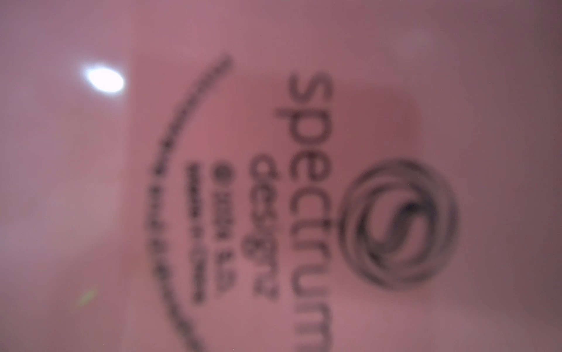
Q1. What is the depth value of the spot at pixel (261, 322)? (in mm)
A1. It's 56 mm away.

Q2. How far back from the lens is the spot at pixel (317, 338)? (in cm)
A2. I'd say 5.6 cm.

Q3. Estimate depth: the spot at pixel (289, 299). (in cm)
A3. 5.7 cm or so.

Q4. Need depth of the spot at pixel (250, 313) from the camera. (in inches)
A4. The camera is 2.4 in from the spot at pixel (250, 313).

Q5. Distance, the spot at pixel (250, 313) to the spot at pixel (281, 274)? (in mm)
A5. Just about 15 mm.

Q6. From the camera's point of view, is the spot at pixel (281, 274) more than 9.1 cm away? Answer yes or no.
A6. no

